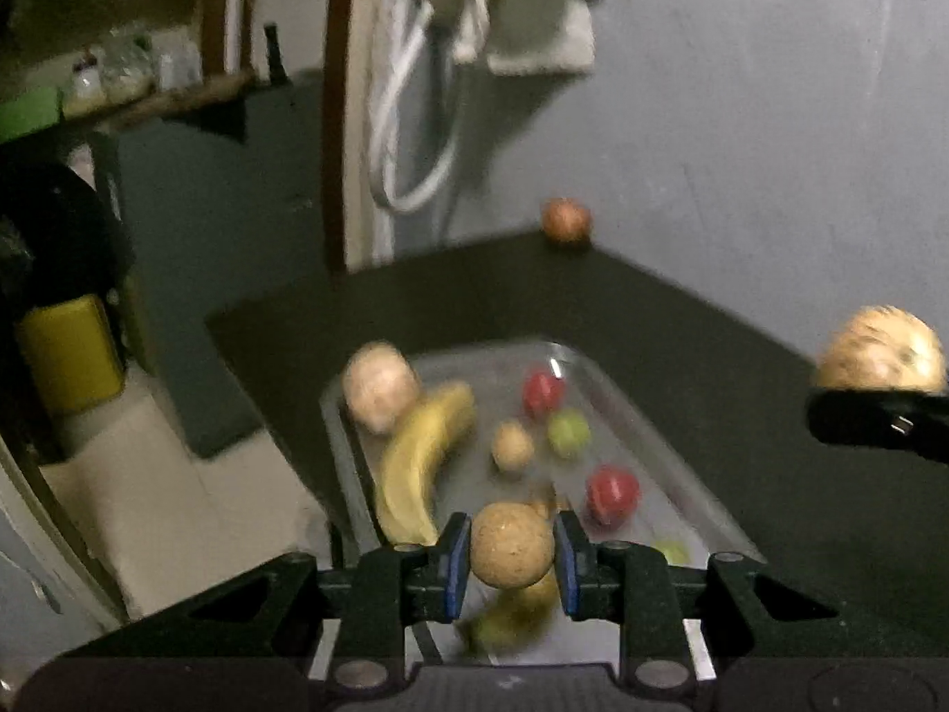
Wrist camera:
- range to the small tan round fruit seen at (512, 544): 13.7 cm
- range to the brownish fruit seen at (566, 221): 60.3 cm
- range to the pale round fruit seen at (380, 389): 30.4 cm
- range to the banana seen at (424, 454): 27.6 cm
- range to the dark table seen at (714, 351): 48.1 cm
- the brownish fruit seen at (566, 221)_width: 6.4 cm
